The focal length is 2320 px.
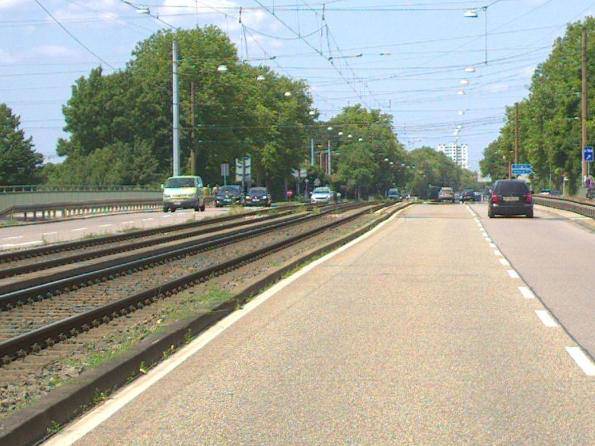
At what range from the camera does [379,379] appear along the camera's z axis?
58.0 ft

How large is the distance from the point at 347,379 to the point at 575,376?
5.84 ft

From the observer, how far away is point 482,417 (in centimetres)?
1476

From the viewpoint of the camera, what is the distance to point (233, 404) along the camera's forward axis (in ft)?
51.2

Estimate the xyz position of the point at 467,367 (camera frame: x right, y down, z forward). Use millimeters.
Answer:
(1377, 1168, 18805)

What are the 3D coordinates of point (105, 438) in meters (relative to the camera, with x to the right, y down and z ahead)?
(-1.13, 1.26, 13.78)

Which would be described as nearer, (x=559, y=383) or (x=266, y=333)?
(x=559, y=383)

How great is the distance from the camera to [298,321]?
2467 cm

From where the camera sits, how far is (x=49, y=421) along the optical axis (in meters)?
13.4

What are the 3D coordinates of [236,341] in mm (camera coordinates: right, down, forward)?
(-563, 1090, 21652)

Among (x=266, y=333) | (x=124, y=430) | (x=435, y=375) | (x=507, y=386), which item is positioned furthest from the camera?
(x=266, y=333)

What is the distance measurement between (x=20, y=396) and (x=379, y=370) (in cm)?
382

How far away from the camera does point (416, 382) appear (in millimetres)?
17322

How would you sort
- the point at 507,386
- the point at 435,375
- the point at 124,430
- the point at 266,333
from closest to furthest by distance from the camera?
the point at 124,430 < the point at 507,386 < the point at 435,375 < the point at 266,333

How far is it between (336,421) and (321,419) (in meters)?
0.15

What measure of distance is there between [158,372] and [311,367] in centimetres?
151

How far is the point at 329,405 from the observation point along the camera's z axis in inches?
615

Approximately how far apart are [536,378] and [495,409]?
2509mm

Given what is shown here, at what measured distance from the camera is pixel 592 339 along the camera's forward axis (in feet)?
72.0

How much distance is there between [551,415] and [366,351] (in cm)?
558

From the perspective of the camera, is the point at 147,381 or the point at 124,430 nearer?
the point at 124,430

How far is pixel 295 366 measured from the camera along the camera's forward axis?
18.9 metres
